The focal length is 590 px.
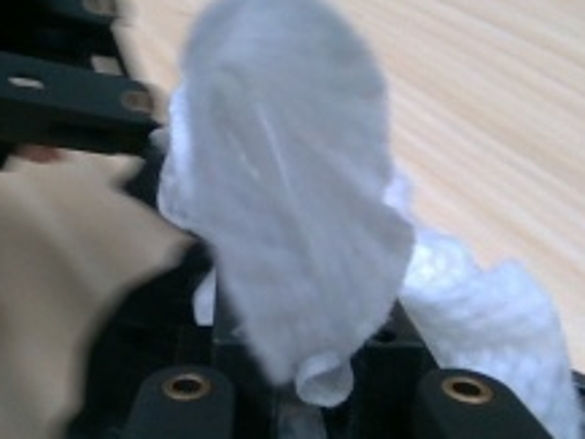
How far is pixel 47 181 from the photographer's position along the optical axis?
7.59 inches

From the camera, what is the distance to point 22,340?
0.157m

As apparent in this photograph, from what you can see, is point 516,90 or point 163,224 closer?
point 163,224

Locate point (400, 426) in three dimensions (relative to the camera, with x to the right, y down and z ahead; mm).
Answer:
(14, 27, 77)

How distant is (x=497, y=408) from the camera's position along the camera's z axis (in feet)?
0.224

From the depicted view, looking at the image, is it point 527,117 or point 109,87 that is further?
point 527,117

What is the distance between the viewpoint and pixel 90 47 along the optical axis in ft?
0.431

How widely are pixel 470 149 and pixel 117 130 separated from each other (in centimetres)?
12.7

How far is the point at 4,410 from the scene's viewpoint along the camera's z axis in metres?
0.144

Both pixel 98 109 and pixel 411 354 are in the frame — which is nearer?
pixel 411 354

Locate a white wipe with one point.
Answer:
[289, 181]

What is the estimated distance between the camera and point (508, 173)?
0.650 ft

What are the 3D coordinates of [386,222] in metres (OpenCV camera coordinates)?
(0.013, 0.001, 0.087)

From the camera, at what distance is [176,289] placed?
0.356 feet

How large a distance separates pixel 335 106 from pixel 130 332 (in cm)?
5.2

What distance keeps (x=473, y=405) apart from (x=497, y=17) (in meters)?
0.217

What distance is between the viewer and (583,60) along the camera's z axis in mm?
234

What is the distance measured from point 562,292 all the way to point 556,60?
104 millimetres
